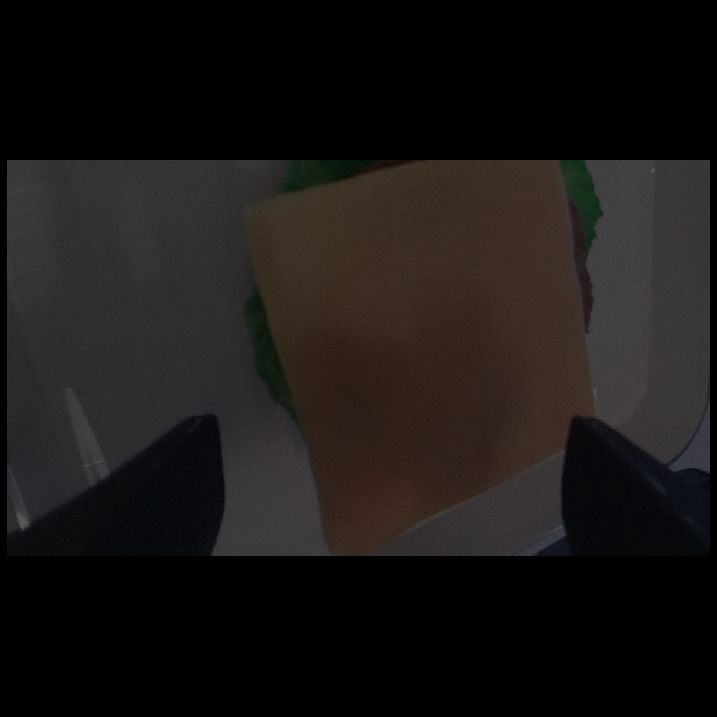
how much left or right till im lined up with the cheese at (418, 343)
Right by 0.6 centimeters.
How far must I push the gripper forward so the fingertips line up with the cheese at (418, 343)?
~2.2 centimeters.
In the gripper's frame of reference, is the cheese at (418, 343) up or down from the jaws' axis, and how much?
Up by 1.1 centimeters.
